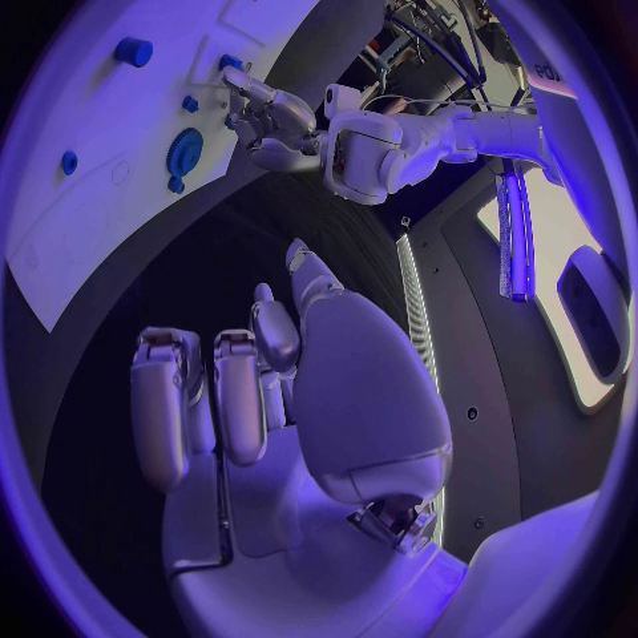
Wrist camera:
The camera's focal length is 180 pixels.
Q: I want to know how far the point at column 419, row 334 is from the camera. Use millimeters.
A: 1740
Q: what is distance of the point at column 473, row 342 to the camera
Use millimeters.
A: 1189
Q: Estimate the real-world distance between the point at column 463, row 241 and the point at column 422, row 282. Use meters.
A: 0.697
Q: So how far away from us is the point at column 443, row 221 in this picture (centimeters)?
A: 212.9
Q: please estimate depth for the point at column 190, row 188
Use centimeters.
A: 24.3
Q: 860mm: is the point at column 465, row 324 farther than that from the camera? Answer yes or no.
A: Yes
